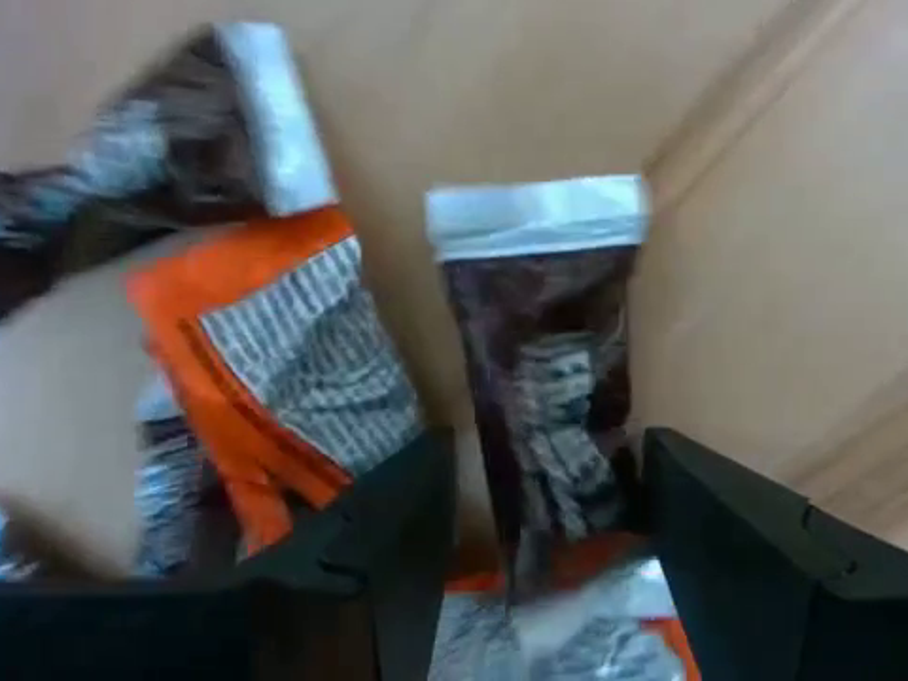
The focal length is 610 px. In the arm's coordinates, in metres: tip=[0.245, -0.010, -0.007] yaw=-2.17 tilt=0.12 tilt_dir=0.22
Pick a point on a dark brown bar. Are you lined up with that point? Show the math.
Dark brown bar: at (545, 379)
Going straight down, the gripper lands at: (551, 453)
Gap right in the image ≈ -0.001 m
Gap up in the image ≈ 0.017 m
Image right, in the arm's axes = (cos(yaw), sin(yaw)) = (cos(-2.17), sin(-2.17)) = (-0.564, -0.826)
Image up, in the arm's axes = (-sin(yaw), cos(yaw)) = (0.826, -0.564)
Move = gap right × image right + gap up × image up = -0.001 × (-0.564, -0.826) + 0.017 × (0.826, -0.564) = (0.015, -0.009) m
Goal = tip + move = (0.245, -0.010) + (0.015, -0.009) = (0.260, -0.019) m
Length of the move = √(0.015² + (-0.009)²) = 0.017 m
Lined up (within 0.02 m)? 0.017 < 0.02, so yes
